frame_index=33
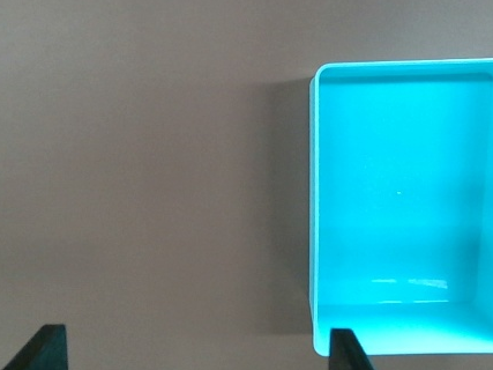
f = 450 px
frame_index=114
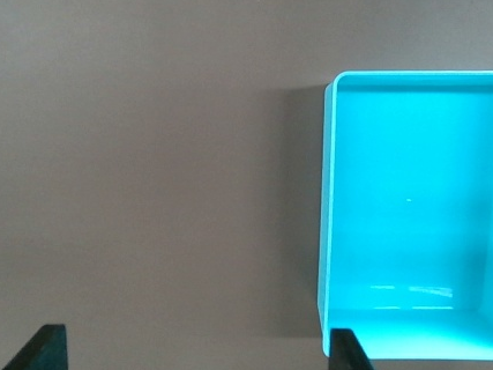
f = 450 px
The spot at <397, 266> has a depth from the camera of 0.609 metres.
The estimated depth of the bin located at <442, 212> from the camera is 0.594 metres.
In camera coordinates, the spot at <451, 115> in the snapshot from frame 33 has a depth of 0.558 metres.
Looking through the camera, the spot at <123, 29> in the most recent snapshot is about 0.539 metres away.
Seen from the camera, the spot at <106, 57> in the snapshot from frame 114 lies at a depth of 0.546 metres.
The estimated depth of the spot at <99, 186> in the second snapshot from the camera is 0.580 metres.
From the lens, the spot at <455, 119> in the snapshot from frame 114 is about 0.569 metres away.
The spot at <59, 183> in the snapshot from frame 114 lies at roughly 0.578 metres from the camera.
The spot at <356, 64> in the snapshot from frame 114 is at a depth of 0.552 metres.
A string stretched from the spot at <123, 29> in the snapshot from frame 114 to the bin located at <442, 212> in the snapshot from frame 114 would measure 0.471 metres.
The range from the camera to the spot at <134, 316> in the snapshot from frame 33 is 0.610 metres.
